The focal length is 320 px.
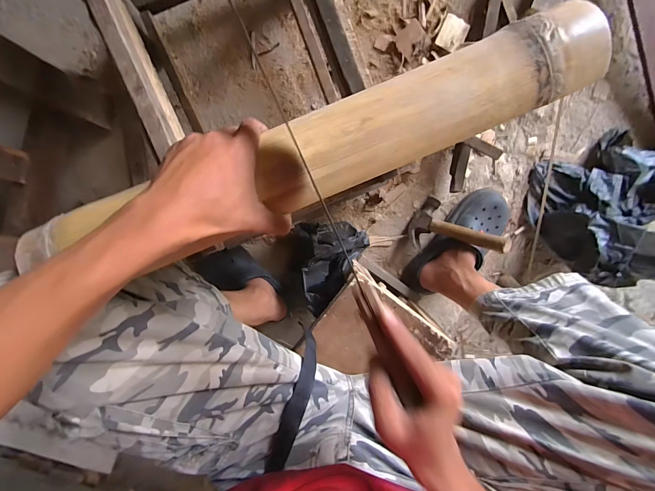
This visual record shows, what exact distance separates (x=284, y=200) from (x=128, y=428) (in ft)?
0.949

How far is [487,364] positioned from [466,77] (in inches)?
14.56

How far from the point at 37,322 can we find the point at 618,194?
3.320 feet

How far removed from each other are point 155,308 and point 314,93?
56.2 centimetres

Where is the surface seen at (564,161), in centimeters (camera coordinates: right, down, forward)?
(56.4, -20.0, 76.8)

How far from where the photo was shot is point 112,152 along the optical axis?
2.437 ft

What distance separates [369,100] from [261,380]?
1.159 feet

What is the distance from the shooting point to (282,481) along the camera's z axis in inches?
13.04

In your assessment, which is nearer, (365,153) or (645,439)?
(365,153)

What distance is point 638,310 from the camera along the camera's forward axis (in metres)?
0.837

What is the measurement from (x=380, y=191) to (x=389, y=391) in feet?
1.734

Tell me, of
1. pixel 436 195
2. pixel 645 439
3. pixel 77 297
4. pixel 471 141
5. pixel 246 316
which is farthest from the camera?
pixel 436 195

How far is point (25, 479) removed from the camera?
2.477ft

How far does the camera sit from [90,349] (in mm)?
330

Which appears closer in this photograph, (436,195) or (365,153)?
(365,153)

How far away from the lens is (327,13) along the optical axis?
397mm

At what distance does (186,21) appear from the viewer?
68.9 cm

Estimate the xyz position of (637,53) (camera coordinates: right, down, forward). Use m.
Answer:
(0.687, -0.427, 0.718)

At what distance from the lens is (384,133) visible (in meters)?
0.299

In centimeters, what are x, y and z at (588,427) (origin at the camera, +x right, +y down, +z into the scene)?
(29.6, 20.7, 36.7)

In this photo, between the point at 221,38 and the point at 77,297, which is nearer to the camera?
the point at 77,297

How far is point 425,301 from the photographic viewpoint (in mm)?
781

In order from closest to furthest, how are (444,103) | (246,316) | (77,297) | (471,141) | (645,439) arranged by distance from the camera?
(77,297) → (444,103) → (645,439) → (246,316) → (471,141)
